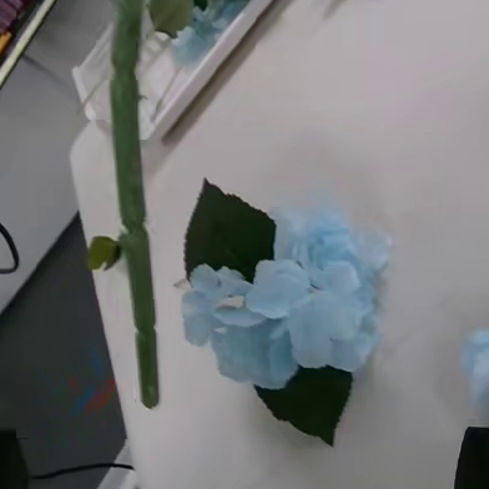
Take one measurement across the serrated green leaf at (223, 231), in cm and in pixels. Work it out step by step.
True span ≈ 6.9 cm
Edges: (189, 228), (273, 237)
Apparent span = √((273 − 189)² + (237 − 228)²) = 84 px
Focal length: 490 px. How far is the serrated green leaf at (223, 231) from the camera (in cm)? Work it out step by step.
Distance = focal length × true span ÷ apparent span = 490 × 6.9 ÷ 84 = 40.2 cm
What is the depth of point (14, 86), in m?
2.346
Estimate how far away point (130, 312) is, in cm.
63.5
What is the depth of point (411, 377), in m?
0.343
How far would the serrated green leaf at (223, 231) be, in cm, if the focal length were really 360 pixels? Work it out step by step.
Distance = focal length × true span ÷ apparent span = 360 × 6.9 ÷ 84 = 29.6 cm
